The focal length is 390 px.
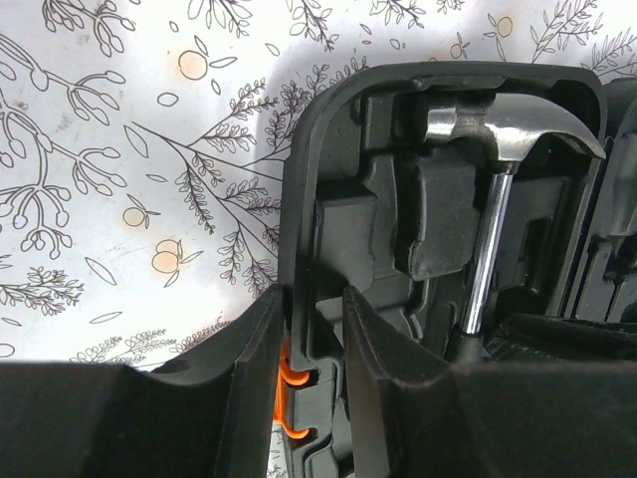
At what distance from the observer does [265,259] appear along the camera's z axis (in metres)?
0.160

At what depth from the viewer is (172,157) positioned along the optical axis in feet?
0.433

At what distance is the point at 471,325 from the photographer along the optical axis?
0.597 feet

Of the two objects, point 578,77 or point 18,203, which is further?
point 578,77

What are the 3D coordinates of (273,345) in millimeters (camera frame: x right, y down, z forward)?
(-13, 28, 108)

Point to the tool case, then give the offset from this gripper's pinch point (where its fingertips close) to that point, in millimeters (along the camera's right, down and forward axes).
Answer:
[299,199], offset (-3, -33, -23)

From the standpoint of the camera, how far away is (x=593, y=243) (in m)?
0.213

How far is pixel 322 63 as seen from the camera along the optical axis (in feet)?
0.462

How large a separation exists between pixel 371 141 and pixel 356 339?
3.19 inches

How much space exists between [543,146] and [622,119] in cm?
4.6

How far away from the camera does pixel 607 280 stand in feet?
0.751

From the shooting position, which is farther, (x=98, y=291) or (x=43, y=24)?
(x=98, y=291)

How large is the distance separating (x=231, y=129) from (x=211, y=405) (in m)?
0.109

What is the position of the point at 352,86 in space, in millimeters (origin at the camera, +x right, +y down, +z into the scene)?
(10, -51, 124)

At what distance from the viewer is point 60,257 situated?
0.421 feet

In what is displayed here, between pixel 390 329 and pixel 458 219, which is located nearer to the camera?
pixel 390 329

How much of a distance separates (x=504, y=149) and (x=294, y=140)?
0.080m

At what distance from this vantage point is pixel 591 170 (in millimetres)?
172
